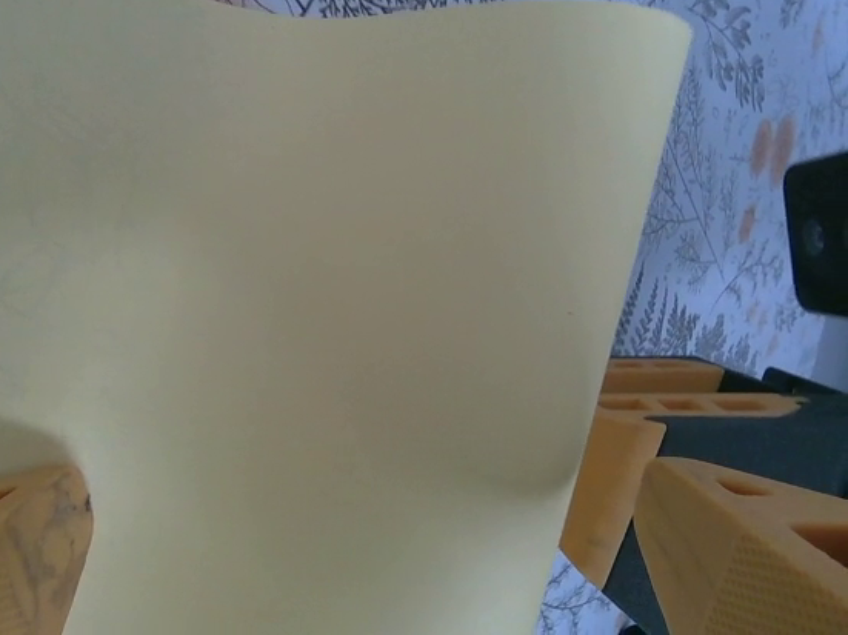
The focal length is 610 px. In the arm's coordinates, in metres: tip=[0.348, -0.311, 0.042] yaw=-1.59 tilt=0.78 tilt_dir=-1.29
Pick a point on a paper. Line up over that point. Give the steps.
Paper: at (288, 272)
Going straight down, the gripper lands at: (258, 429)
Offset right in the picture ≈ 0.008 m
Offset up in the picture ≈ 0.028 m
Picture right, in the arm's axes = (cos(yaw), sin(yaw)) = (cos(-1.59), sin(-1.59)) = (-0.019, -1.000)
Picture up, in the arm's axes = (-sin(yaw), cos(yaw)) = (1.000, -0.019)
Move = offset right × picture right + offset up × picture up = 0.008 × (-0.019, -1.000) + 0.028 × (1.000, -0.019) = (0.028, -0.009) m
Goal = tip + move = (0.348, -0.311) + (0.028, -0.009) = (0.376, -0.320) m
Length of the move = √(0.028² + (-0.009)²) = 0.029 m
Lined up before the move (within 0.02 m)? 0.029 ≥ 0.02, so no
